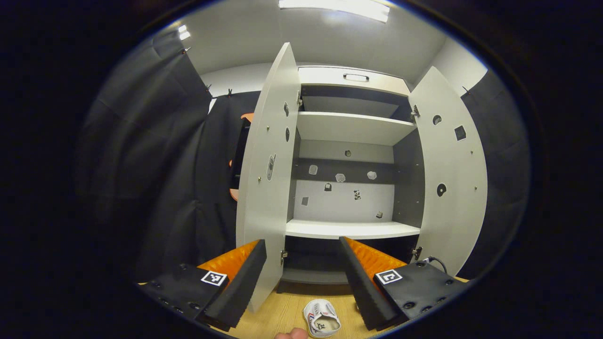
(1) What's the distance from my viewpoint to the spot at pixel column 290, row 217?
Solution: 60.3 cm
(2) Where along the depth axis is the spot at pixel column 278, row 243, counting from the camera?
Solution: 33.7 cm
(3) distance from camera to the spot at pixel column 416, row 229?
Solution: 37.7 cm
(4) Hey, which is nearer the camera, the spot at pixel column 213, row 118 or the spot at pixel column 392, row 93?
Solution: the spot at pixel column 392, row 93
(5) Judging from the image, how far is the spot at pixel column 278, row 243 from the spot at pixel column 416, row 229?
Solution: 46.4 cm
(6) Give me the direct distance from the spot at pixel column 388, row 220 to the spot at pixel column 213, row 118.
Solution: 129.3 cm
(7) How far does the camera sit from the spot at pixel column 335, row 162?
Solution: 68.5 cm
